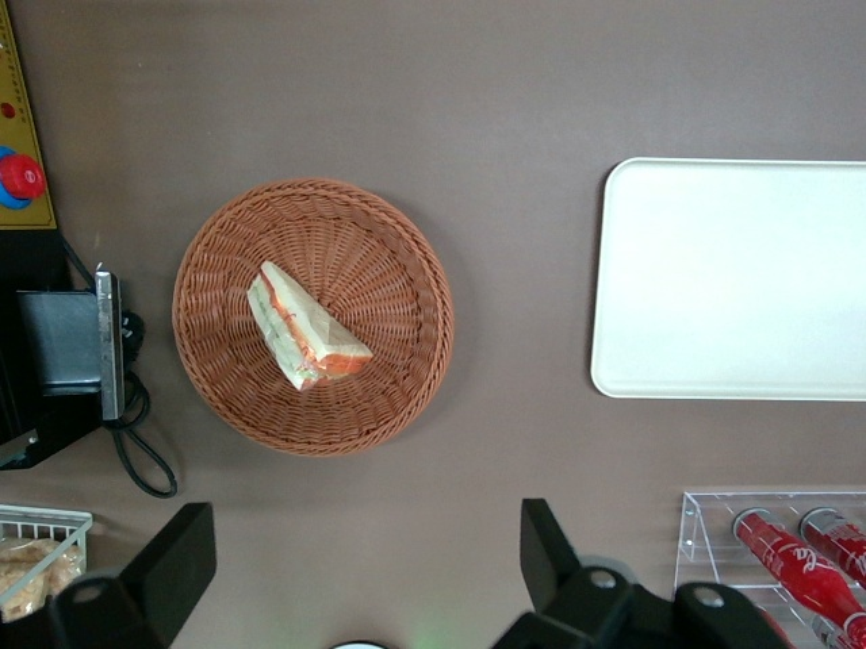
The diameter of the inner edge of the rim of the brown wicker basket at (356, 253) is 272 millimeters.
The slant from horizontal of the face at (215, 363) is 61°.
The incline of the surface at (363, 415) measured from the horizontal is 50°.
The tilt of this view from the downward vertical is 12°.
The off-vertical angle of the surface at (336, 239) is 88°.
